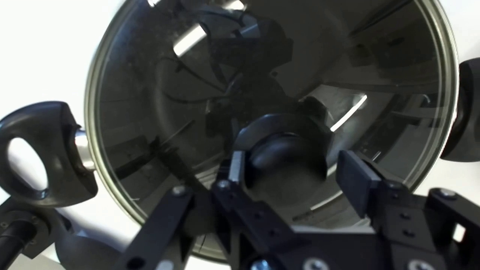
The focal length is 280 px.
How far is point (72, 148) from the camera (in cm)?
20.8
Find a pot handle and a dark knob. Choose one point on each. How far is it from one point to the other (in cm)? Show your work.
Pot handle: pixel (44, 157), depth ≈ 20.1 cm
Dark knob: pixel (287, 155), depth ≈ 14.9 cm
Offset across the image ≈ 16.8 cm
Depth offset = 20.1 - 14.9 = 5.2 cm
Straight-line distance = √(offset across the image² + depth offset²) = √(16.8² + 5.2²) = 17.6 cm
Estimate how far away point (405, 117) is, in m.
0.198
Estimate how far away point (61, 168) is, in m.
0.206
